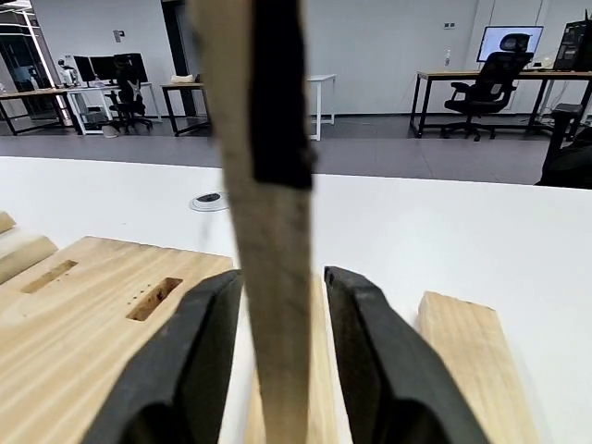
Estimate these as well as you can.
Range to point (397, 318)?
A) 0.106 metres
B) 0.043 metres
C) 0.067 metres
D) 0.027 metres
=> C
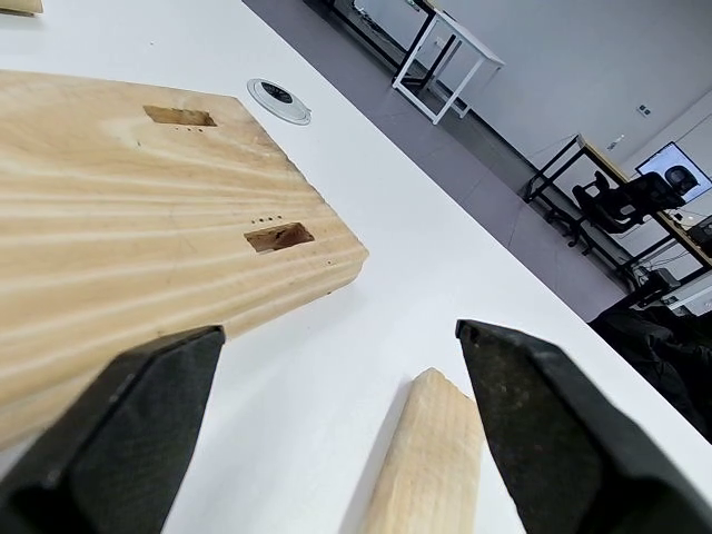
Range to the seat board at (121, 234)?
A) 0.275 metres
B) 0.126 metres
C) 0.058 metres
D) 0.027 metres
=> B
